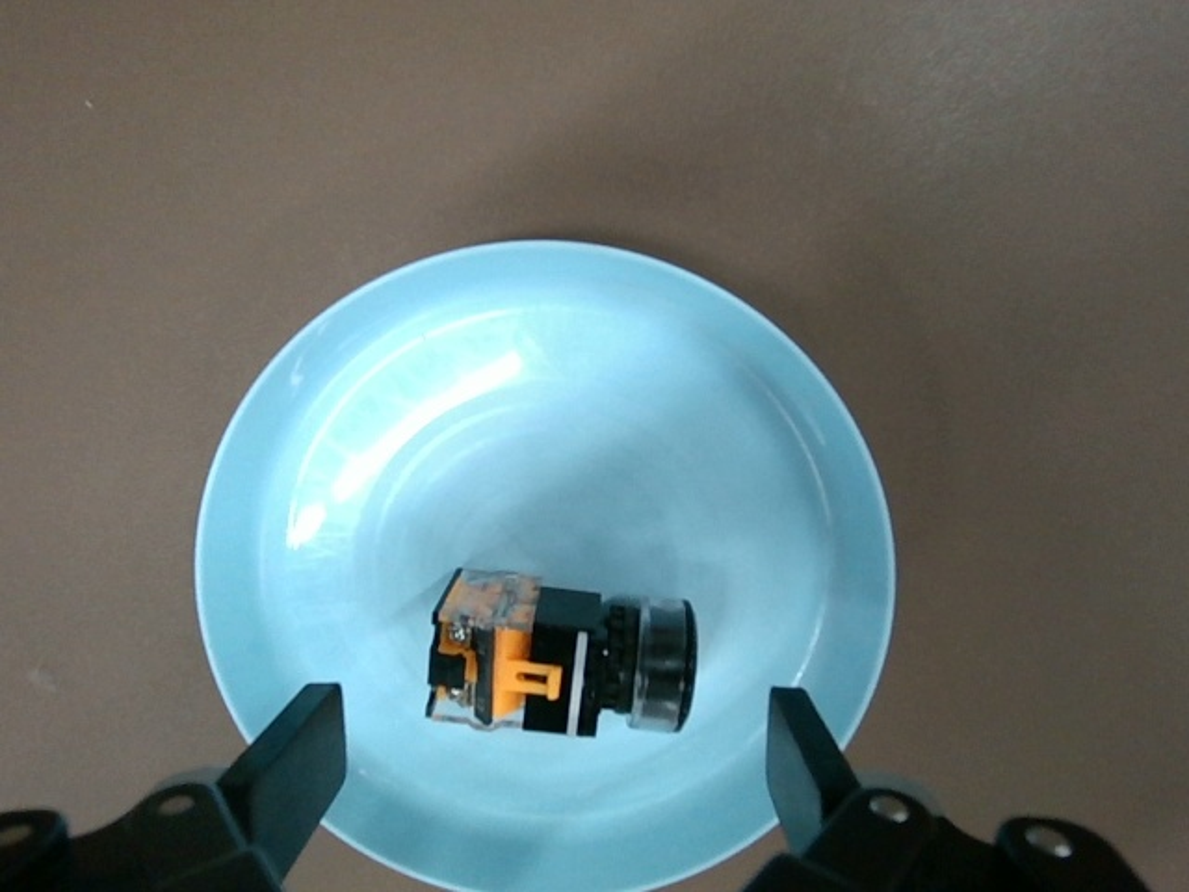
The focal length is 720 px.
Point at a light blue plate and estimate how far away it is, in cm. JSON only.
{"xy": [567, 413], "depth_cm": 19.3}
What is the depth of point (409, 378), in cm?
18.9
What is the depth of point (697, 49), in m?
0.181
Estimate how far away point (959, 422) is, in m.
0.198
